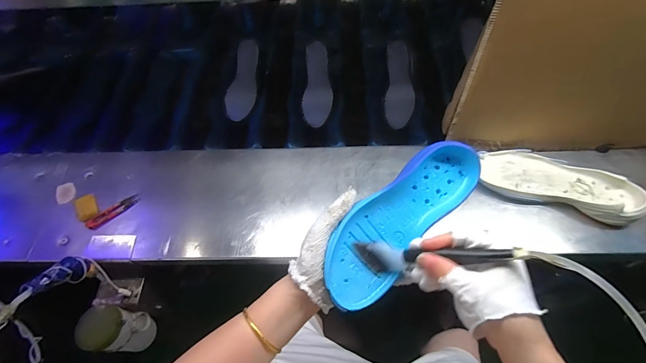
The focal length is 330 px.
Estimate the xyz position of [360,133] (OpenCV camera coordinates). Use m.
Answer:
(0.090, -0.116, 0.800)

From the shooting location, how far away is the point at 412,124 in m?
0.785

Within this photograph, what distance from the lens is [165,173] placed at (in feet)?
2.308

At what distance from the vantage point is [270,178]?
2.213 ft

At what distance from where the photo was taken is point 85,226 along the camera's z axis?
0.648 m

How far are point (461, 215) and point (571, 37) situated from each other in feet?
1.045

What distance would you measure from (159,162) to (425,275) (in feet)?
2.029

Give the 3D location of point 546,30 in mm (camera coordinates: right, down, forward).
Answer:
(310, -209, 463)

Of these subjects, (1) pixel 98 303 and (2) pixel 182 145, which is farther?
(2) pixel 182 145

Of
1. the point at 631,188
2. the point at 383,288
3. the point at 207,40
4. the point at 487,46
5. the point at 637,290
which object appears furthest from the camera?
the point at 207,40

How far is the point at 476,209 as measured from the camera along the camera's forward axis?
2.046 feet

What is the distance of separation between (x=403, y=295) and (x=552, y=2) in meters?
0.799

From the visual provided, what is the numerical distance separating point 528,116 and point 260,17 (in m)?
0.778

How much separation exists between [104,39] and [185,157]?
0.600 meters

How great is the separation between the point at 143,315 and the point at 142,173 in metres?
0.286

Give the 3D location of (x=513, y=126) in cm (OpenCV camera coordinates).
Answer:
(36.0, -10.3, 63.0)

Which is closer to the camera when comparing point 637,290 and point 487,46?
point 487,46

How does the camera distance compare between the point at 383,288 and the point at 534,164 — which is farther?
the point at 534,164

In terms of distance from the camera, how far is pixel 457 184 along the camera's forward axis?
39.6 centimetres

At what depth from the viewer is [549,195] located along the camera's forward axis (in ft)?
1.997

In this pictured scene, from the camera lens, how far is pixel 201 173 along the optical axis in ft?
2.271

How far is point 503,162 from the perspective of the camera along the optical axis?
0.650 m

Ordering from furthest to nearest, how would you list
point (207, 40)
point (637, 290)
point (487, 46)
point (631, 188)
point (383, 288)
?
point (207, 40)
point (637, 290)
point (631, 188)
point (487, 46)
point (383, 288)
